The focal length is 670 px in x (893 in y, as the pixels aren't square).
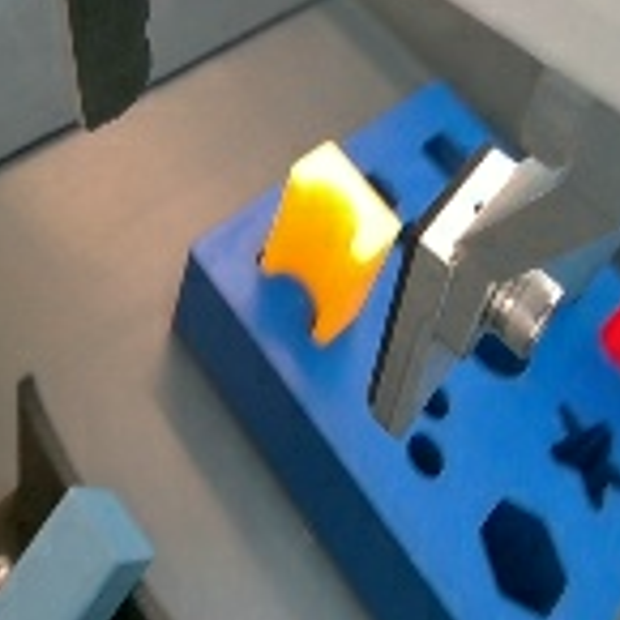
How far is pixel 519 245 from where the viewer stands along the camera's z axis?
4.13 inches

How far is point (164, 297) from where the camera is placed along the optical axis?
375 millimetres

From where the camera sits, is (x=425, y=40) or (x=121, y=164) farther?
(x=425, y=40)

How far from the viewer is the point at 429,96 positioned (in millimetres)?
467

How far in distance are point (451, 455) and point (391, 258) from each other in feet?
0.302

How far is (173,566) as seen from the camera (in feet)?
0.999

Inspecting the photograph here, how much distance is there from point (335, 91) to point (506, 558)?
288mm

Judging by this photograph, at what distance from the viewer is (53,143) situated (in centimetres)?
39.9

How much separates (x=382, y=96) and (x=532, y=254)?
1.478 ft

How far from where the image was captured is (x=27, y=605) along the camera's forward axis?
7.80 inches

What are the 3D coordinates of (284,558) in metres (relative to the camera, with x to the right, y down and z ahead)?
(-0.013, 0.092, 0.328)

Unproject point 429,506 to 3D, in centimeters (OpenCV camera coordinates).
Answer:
(5.3, 6.7, 31.0)

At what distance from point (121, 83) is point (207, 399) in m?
0.211

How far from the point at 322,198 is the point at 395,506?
11.0 centimetres

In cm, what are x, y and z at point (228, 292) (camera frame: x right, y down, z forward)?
(-4.0, -0.6, 32.8)

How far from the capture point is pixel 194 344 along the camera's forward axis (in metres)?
0.359

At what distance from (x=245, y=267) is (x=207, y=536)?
103mm

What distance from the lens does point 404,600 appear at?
1.010 ft

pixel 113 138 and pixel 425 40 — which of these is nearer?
pixel 113 138

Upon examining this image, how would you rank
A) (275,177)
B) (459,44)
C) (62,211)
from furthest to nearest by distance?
(459,44) > (275,177) > (62,211)

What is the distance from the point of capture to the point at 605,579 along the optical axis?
1.072 feet

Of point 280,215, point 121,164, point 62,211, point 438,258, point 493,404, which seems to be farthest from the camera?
point 121,164

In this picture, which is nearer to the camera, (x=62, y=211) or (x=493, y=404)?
(x=493, y=404)
